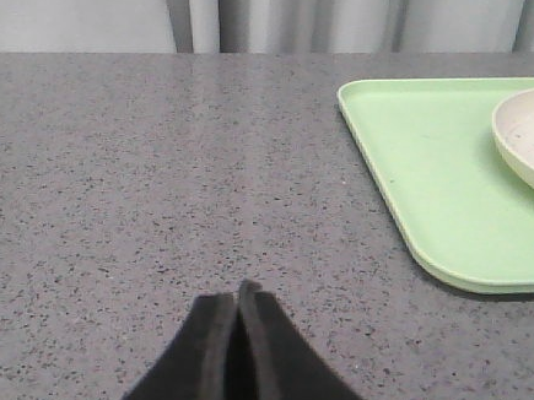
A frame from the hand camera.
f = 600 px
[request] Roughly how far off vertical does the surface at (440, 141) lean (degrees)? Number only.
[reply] 89
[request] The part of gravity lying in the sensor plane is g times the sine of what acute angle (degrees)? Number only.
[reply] 57
